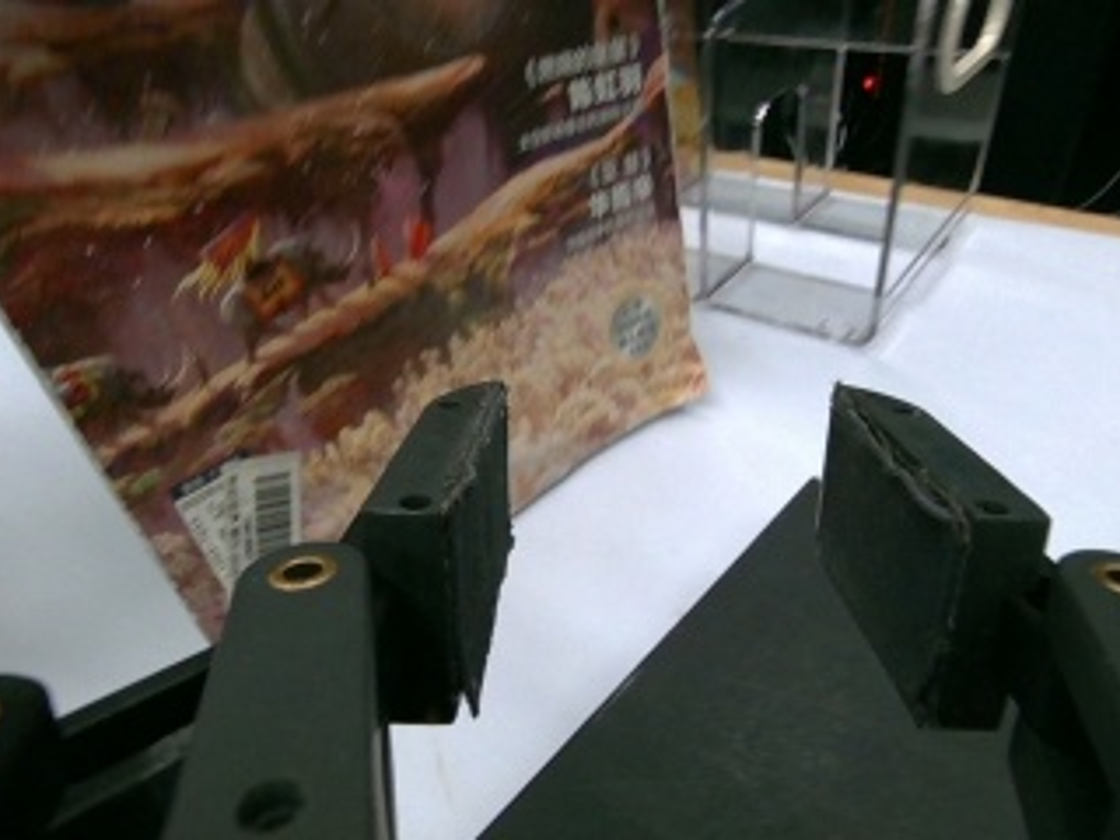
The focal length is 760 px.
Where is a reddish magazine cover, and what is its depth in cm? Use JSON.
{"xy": [309, 208], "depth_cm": 17.9}
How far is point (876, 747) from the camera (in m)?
0.14
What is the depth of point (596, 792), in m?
0.14
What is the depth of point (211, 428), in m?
0.17
